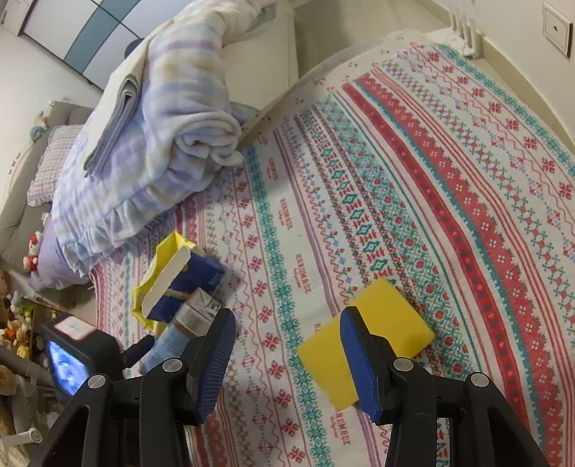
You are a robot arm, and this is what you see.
Query: Please give distance of the patterned bedspread near [413, 180] from the spot at [210, 58]. Give it in centimetres. (Use "none" if it's out of view.)
Result: 25.9 centimeters
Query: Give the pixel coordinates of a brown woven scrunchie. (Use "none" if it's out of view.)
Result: none
Query: What's the distance to the spot at [126, 259] from the camera position (centimetres)?
Result: 45.3 centimeters, roughly.
Query: Check whether the camera can see a dark blue box.
Result: Yes
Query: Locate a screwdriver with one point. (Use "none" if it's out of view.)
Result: none
